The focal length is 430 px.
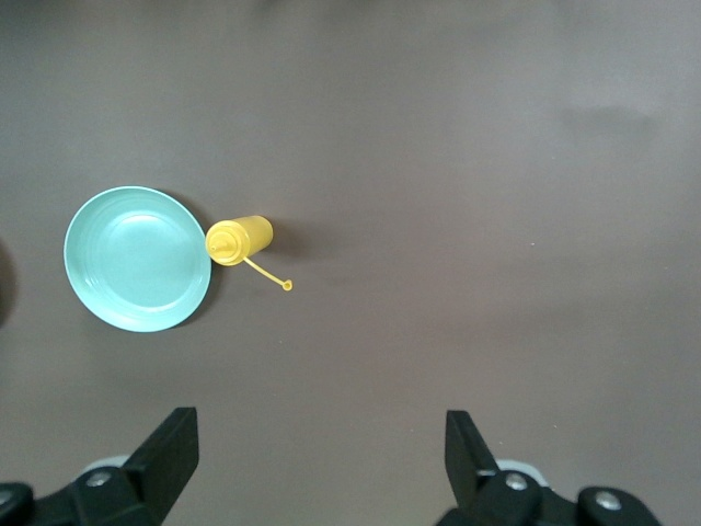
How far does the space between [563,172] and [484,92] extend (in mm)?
151

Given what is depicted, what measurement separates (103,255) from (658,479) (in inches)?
34.87

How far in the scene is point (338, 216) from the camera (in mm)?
577

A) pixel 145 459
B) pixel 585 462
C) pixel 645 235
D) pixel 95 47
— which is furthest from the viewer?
pixel 585 462

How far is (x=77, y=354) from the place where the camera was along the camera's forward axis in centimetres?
61.7

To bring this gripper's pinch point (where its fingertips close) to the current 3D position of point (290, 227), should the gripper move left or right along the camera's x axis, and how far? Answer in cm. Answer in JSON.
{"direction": "left", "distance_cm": 7.5}

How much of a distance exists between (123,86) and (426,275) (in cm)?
47.6

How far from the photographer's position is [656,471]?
2.109 feet

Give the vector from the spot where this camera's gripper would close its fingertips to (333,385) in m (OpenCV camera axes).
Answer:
(-0.018, 0.116, 0.457)

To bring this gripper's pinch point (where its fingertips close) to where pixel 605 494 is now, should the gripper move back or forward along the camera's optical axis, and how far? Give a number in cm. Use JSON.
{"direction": "back", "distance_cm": 6.8}

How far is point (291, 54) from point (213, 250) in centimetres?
28.5

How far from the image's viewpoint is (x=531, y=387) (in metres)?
0.620

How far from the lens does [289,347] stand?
0.611m

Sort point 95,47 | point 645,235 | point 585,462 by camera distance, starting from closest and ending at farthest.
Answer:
point 95,47
point 645,235
point 585,462

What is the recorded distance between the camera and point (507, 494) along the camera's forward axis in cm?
9.9

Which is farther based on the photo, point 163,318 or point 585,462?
point 585,462

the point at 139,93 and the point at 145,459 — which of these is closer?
the point at 145,459

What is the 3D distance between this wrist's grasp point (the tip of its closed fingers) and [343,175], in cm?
44.2

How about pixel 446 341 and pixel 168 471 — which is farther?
pixel 446 341

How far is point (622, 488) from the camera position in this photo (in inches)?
25.52

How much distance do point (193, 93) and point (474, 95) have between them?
0.367 meters

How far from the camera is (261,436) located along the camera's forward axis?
2.088 feet

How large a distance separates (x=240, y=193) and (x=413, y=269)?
0.846 feet

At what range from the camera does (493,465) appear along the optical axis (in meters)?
0.115

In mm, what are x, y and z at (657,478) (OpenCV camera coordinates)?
(467, 327, 645)

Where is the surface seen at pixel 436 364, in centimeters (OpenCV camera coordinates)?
(12.0, 14.4, 61.5)

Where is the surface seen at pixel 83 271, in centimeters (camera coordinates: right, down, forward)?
(-37.0, 0.9, 57.8)
